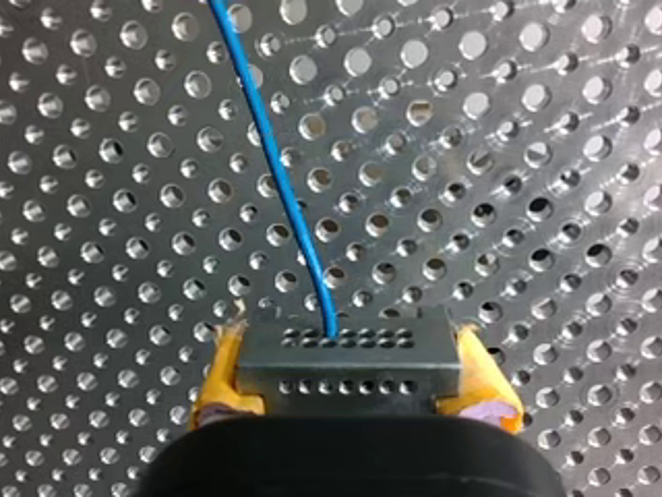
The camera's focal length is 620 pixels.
- the spot at pixel column 212, row 278 depth estimate: 0.26 meters
- farther item, the spot at pixel column 238, row 431 vs the spot at pixel column 209, row 150: The spot at pixel column 209, row 150
- direct distance the spot at pixel column 358, row 435–the spot at pixel column 212, row 278: 0.19 meters
- greater camera distance (the spot at pixel column 135, row 201, the spot at pixel column 441, row 388): The spot at pixel column 135, row 201
- camera-to-spot at pixel column 358, row 435 distance: 0.08 meters
- range to the spot at pixel column 360, row 406: 0.11 meters
